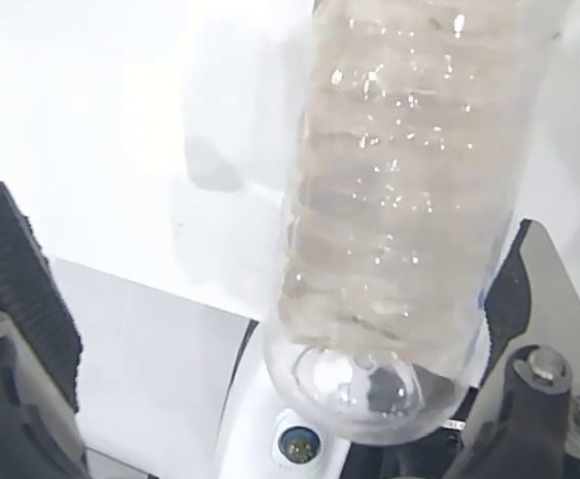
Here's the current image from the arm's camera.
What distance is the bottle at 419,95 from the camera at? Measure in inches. 4.4 inches
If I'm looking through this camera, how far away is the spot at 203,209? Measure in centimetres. 19.2 centimetres
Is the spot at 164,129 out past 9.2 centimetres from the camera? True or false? True
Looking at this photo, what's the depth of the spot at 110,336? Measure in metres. 0.970 metres
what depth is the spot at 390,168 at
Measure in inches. 4.6 inches
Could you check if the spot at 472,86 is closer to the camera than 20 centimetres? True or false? True
